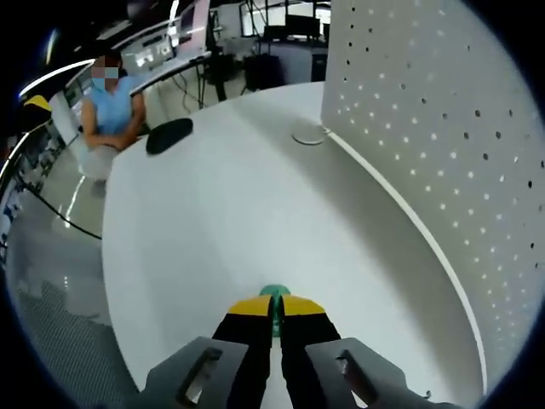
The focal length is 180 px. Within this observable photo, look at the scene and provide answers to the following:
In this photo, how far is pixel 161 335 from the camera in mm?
119

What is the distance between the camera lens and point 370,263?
155 mm

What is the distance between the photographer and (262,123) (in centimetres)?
28.5

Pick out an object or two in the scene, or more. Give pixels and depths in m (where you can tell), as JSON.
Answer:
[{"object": "white tabletop", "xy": [212, 213], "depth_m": 0.192}, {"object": "small green hook assembly", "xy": [274, 292]}, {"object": "seated person", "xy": [109, 111]}]

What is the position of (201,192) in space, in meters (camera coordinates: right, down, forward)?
(-0.091, -0.022, 0.208)

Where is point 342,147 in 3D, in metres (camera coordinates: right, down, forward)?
(0.099, -0.094, 0.244)

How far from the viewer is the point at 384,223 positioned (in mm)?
177

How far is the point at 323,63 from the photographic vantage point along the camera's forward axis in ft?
5.005

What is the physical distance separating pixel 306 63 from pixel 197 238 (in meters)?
2.188

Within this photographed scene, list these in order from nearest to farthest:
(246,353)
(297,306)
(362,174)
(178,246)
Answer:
(246,353) → (297,306) → (178,246) → (362,174)

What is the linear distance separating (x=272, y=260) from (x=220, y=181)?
0.118m

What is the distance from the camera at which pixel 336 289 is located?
145 mm

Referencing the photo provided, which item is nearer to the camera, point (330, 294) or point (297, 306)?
point (297, 306)

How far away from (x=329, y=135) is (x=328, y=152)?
4.1cm

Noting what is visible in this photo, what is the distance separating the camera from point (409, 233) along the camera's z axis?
0.550ft

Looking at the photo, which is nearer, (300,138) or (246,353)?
(246,353)

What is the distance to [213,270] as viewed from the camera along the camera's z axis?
0.158 metres

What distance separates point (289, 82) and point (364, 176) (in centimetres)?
231.3
